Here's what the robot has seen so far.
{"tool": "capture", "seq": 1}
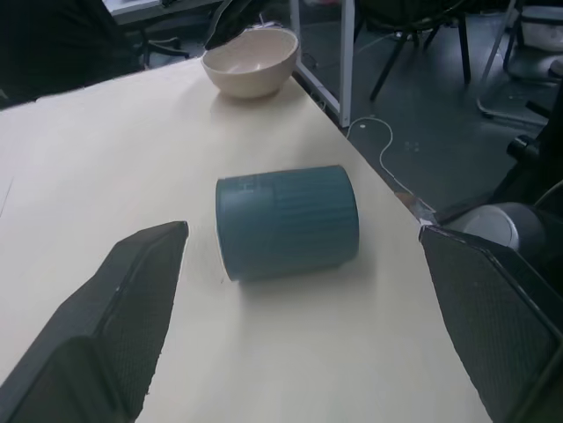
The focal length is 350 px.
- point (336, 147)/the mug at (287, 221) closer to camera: the mug at (287, 221)
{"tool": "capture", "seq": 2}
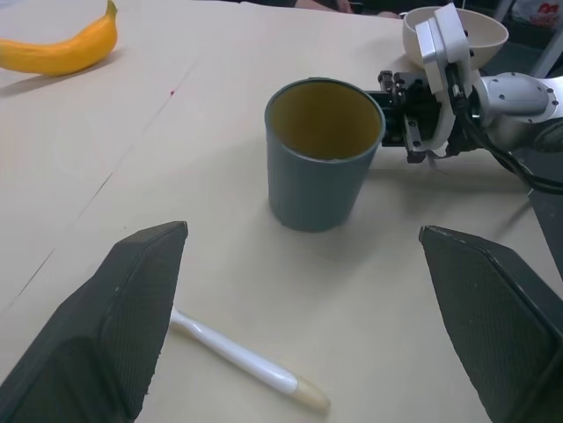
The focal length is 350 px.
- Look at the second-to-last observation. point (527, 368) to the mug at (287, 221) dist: 0.186 meters
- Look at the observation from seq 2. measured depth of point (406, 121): 0.290 meters
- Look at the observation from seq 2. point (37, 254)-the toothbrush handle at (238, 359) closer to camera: the toothbrush handle at (238, 359)
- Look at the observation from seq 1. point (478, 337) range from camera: 0.073 meters
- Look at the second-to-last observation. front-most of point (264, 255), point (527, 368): point (527, 368)
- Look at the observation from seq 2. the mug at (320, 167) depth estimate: 0.237 meters
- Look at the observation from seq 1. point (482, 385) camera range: 0.072 meters
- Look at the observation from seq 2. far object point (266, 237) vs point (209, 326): point (266, 237)
